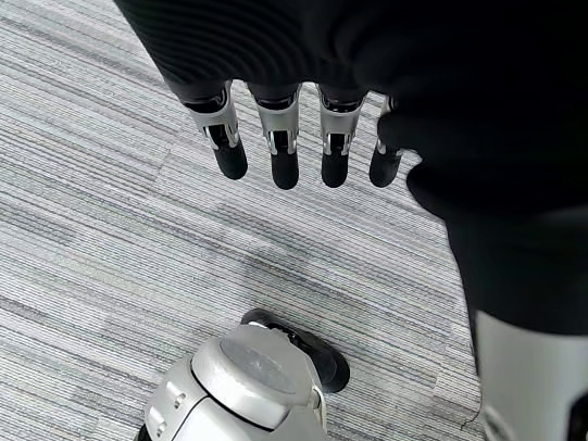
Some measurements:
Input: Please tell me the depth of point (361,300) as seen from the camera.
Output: Looks like 528 millimetres.
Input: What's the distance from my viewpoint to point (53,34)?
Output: About 580 millimetres from the camera.
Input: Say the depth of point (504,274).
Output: Approximately 59 millimetres.
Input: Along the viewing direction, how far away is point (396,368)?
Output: Depth: 509 millimetres.
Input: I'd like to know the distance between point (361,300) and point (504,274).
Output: My estimate is 488 millimetres.
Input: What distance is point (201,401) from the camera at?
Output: 187 millimetres.
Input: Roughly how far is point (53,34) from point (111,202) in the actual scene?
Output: Straight line: 291 millimetres.
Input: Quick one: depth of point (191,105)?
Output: I'd say 130 millimetres.
